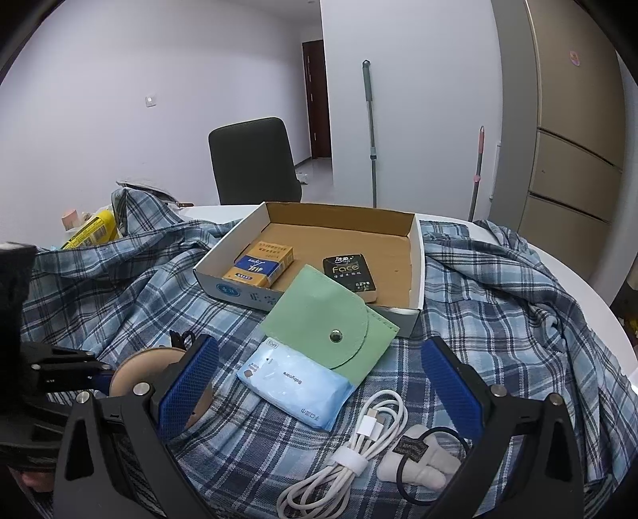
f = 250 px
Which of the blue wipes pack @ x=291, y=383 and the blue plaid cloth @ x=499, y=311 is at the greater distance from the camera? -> The blue plaid cloth.
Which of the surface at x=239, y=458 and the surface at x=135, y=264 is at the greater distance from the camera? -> The surface at x=135, y=264.
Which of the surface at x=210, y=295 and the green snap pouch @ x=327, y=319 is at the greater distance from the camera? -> The surface at x=210, y=295.
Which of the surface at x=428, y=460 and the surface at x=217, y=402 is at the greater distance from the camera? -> The surface at x=217, y=402.
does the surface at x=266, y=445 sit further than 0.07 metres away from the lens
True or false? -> True.
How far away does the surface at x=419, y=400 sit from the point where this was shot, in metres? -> 0.161 metres.
